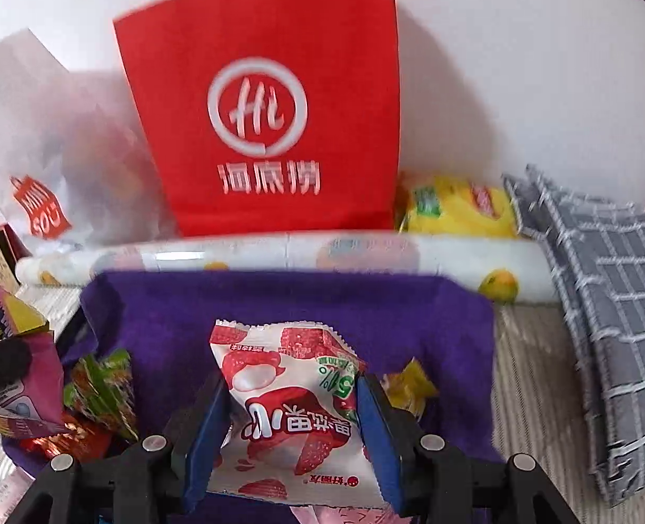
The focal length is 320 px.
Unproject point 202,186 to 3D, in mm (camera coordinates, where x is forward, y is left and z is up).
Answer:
(294, 114, 76)

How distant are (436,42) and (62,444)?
48.4 cm

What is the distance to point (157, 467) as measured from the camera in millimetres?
60

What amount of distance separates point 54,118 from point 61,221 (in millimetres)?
122

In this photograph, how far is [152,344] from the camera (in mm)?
245

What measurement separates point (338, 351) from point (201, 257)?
19.3cm

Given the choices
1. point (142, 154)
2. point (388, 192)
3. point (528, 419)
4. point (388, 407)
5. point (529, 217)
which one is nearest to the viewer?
point (388, 407)

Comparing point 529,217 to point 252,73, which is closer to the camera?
point 252,73

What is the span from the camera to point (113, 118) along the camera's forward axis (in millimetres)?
289

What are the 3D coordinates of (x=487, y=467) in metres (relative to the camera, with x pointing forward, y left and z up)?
(0.065, -0.046, -0.053)

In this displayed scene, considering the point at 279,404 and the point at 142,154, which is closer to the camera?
the point at 279,404

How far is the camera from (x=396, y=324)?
0.244 m

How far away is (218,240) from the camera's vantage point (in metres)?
0.279

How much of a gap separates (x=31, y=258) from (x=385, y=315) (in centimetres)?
44.8

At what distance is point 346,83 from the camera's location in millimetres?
214

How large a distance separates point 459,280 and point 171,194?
285 mm

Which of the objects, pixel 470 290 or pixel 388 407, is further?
pixel 470 290

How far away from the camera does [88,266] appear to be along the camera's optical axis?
28.4 cm

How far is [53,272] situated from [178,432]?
1.179ft

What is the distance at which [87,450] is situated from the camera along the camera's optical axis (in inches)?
5.95

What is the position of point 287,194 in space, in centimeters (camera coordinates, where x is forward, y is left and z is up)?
(28.6, 3.0, 6.1)

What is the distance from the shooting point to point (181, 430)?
0.245ft

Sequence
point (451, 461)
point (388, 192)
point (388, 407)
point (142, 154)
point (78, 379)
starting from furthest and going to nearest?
point (142, 154) > point (388, 192) > point (78, 379) > point (388, 407) > point (451, 461)
